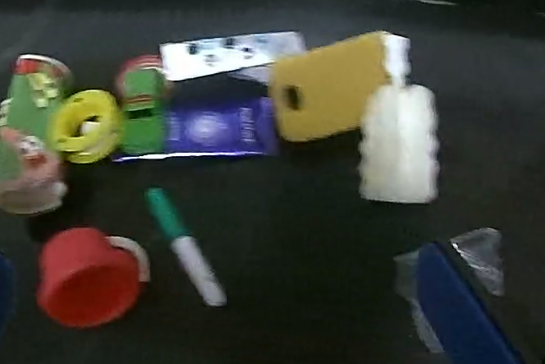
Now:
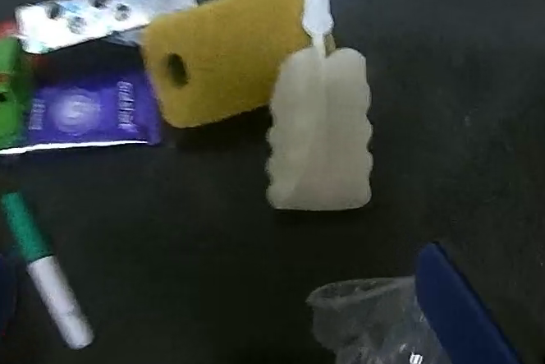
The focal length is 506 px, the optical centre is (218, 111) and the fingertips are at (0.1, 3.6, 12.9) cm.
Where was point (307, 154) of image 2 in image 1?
[389, 162]
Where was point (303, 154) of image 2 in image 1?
[386, 161]
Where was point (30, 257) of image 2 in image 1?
[173, 236]
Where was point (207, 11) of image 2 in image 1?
[317, 55]
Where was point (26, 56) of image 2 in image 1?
[168, 82]
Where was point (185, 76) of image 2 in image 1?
[299, 103]
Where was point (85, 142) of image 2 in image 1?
[215, 152]
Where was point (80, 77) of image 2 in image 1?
[209, 101]
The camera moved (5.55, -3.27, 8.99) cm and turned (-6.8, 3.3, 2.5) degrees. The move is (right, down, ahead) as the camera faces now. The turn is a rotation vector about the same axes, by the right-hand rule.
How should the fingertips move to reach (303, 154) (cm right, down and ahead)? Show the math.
In image 1: (386, 161)
Lens distortion: small
With the camera's turn undone = (386, 161) rotated by (6.8, -3.3, -2.5) degrees = (354, 94)
Parallax in y = 94 - 154 = -60 px
Pixels from centre = 94 - 111 = -17 px
Depth = (focal length * move down - pixels from centre * move ahead) / parallax = (506 * (-3.27) - (-17) * 8.99) / (-60) = (-1654.62 - (-152.83)) / (-60) = -1501.79 / (-60) = 25.0 cm
Right of the camera = (x - centre x) * depth / focal length = (303 - 218) * 25.0 / 506 = 4.2 cm
Down from the camera = (y - centre y) * depth / focal length = (154 - 111) * 25.0 / 506 = 2.1 cm
From the fingertips = (right, down, depth) - fingertips = (4.2, 2.1, 25.0) - (0.1, 3.6, 12.9) = (4.1, -1.5, 12.1) cm
Would closing now pinch that exact spot? no
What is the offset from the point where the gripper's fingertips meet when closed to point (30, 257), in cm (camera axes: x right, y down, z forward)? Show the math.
In image 1: (173, 236)
Lens distortion: too large to triangulate
Depth by eye ≈ 25.8 cm
Right of the camera ≈ -10.4 cm
Down from the camera ≈ 8.1 cm
From the fingertips = (right, down, depth) - fingertips = (-10.4, 8.1, 25.8) - (0.1, 3.6, 12.9) = (-10.5, 4.5, 12.9) cm
Would closing now pinch that exact spot? no
